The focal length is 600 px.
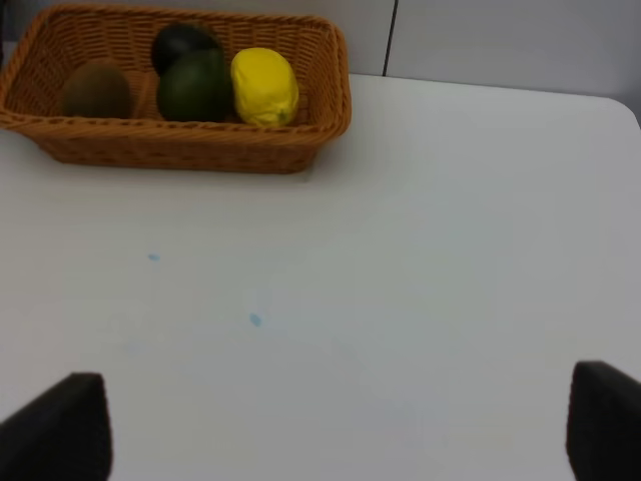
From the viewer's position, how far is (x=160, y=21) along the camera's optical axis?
618 mm

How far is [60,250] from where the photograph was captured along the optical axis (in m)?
0.485

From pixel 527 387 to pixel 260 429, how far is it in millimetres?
189

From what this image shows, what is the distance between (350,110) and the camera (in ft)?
1.738

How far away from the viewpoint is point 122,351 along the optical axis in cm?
42.6

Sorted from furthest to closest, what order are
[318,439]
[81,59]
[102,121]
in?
[81,59] → [102,121] → [318,439]

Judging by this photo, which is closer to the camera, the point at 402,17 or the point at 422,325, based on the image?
the point at 422,325

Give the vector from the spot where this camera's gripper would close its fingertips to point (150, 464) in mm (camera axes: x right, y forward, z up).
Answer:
(-108, 254, -104)

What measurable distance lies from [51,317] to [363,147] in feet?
1.064

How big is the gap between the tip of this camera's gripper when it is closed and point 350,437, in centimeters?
29.0

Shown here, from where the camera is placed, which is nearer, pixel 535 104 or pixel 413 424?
pixel 413 424

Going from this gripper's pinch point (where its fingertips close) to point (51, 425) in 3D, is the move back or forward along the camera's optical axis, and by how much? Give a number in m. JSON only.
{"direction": "back", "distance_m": 0.023}

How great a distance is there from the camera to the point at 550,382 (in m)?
0.433

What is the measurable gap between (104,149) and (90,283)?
0.409 feet

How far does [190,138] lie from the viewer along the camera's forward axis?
1.609 feet

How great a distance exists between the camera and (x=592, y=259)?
0.518 m

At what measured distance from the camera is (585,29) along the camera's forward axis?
0.637 meters

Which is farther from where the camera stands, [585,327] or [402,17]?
[402,17]

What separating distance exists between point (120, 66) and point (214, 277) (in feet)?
0.968

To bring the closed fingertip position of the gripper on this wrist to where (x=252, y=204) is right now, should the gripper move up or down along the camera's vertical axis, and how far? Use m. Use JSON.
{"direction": "up", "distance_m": 0.066}

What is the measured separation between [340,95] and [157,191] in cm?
18.5

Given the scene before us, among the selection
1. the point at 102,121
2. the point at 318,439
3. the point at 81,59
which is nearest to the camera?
the point at 318,439

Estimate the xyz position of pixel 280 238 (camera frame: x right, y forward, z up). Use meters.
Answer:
(-0.032, 0.511, 0.005)

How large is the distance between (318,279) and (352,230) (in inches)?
2.49

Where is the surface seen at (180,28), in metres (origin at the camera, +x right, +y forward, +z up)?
(-0.130, 0.574, 0.204)

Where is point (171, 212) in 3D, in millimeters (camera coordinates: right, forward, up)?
(-127, 523, 28)

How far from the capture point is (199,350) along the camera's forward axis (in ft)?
1.412
